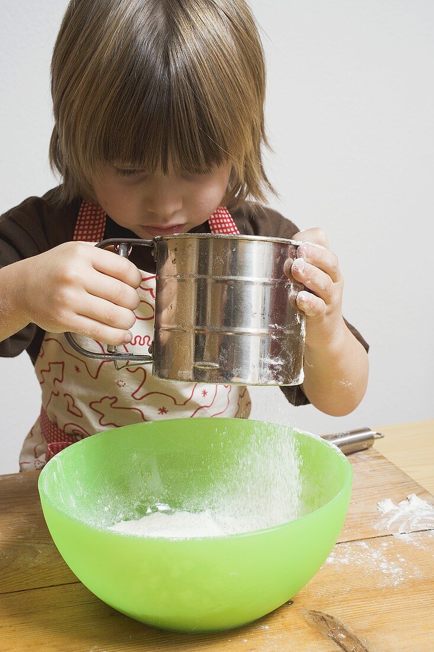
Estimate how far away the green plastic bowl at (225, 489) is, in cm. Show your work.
Edges: (38, 493), (351, 493)
Physical span ≈ 21.6 cm
Apparent span = 351 − 38 = 313 px
Focal length ≈ 600 px
Depth = focal length × physical span / apparent span = 600 × 21.6 / 313 = 41.4 cm
